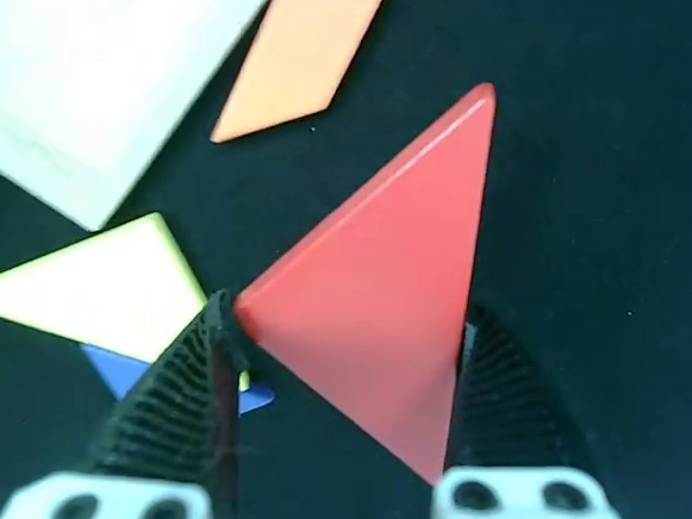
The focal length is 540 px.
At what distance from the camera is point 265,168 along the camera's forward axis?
0.558 feet

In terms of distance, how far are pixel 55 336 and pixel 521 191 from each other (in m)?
0.16

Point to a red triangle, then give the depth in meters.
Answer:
[385,289], 0.121 meters

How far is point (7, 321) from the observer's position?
17.7 centimetres

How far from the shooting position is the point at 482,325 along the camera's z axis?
4.69 inches

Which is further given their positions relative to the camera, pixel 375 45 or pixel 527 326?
pixel 527 326

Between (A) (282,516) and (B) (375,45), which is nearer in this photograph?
(B) (375,45)

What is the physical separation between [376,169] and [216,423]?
105 millimetres

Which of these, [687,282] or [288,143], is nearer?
[288,143]

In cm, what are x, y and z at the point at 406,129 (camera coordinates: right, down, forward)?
(1.9, -4.1, 17.0)

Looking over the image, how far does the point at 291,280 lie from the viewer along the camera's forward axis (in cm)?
12.0

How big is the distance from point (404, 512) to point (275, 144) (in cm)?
16.1

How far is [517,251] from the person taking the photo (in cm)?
19.1

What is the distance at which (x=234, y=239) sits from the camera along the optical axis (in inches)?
7.00

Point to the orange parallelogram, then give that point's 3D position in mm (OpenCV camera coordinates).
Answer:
(309, 44), at (-11, -61, 153)

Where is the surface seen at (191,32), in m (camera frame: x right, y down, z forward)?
(-0.044, -0.065, 0.153)

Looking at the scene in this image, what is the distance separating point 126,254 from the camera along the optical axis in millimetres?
169

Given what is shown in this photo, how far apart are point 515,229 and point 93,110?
14.0 cm

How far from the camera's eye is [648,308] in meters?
0.20
